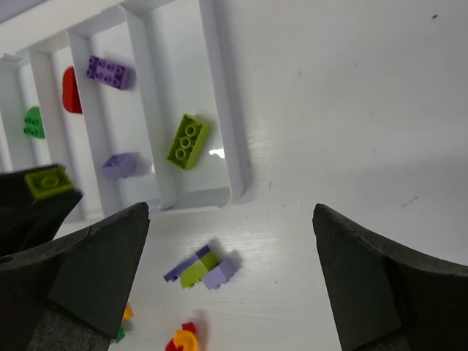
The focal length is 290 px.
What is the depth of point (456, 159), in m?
0.28
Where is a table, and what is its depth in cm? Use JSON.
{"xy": [351, 110], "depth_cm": 31.0}
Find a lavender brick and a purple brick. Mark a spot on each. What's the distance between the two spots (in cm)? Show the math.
Lavender brick: at (118, 165), depth: about 37.7 cm
Purple brick: at (108, 72), depth: about 38.3 cm
Offset across the image: about 12.7 cm
Depth offset = 38.3 - 37.7 = 0.6 cm
Straight-line distance = sqrt(offset across the image^2 + depth offset^2) = sqrt(12.7^2 + 0.6^2) = 12.7 cm
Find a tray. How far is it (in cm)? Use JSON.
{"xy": [223, 110], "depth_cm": 34.1}
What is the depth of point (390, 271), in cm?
7.2
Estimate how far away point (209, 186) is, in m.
0.37
